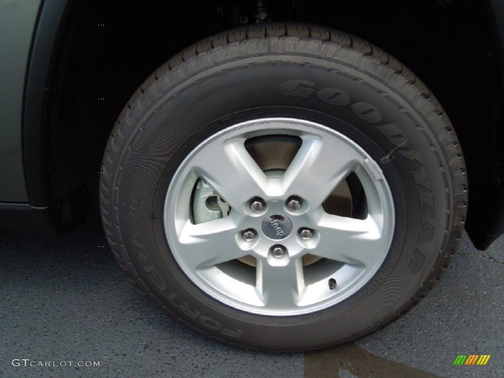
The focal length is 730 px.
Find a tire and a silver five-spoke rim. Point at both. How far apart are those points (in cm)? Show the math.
Tire: at (284, 187), depth ≈ 145.4 cm
Silver five-spoke rim: at (276, 221), depth ≈ 148.7 cm
Difference across the image ≈ 6.9 cm
Depth difference = 148.7 - 145.4 = 3.3 cm
Straight-line distance = √(difference across the image² + depth difference²) = √(6.9² + 3.3²) = 7.6 cm
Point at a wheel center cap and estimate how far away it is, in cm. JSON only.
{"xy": [276, 227], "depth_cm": 149.2}
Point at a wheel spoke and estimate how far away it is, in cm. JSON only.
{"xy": [319, 169], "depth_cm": 143.7}
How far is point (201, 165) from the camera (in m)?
1.449
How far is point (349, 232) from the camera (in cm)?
148.4
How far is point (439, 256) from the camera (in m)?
1.492
